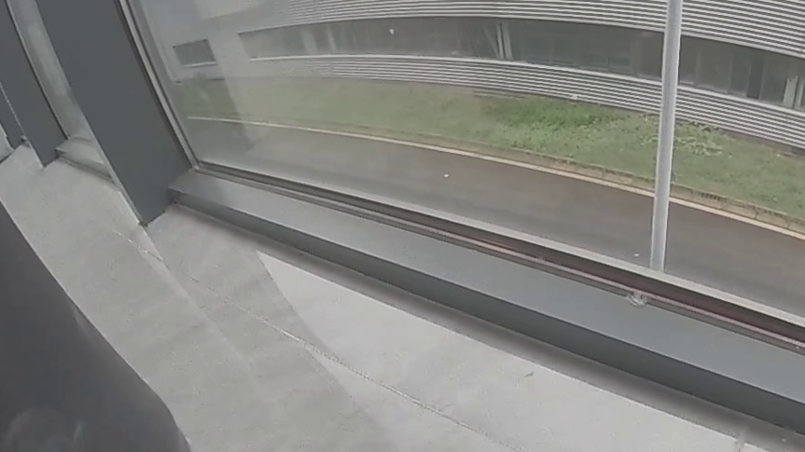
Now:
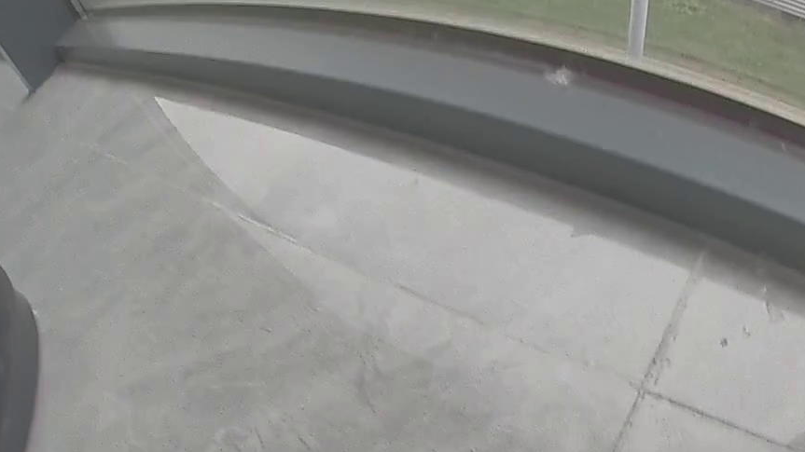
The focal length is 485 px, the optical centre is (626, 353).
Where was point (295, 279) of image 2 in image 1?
[444, 443]
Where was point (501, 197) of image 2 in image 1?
[597, 386]
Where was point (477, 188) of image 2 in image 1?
[578, 379]
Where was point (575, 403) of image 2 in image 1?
out of view
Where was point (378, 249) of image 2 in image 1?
[508, 424]
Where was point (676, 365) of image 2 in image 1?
out of view
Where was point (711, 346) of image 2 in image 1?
out of view
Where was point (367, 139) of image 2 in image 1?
[487, 332]
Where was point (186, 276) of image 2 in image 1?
[345, 431]
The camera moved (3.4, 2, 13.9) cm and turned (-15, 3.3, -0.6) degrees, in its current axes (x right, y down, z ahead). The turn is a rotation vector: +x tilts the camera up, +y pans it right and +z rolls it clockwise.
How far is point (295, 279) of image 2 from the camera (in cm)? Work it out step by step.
Same point in image 1: (444, 443)
Lens distortion: too large to triangulate
Depth by eye ≈ 29.8 cm
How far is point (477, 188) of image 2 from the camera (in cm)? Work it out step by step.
Same point in image 1: (578, 379)
Lens distortion: too large to triangulate
Depth by eye ≈ 34.0 cm
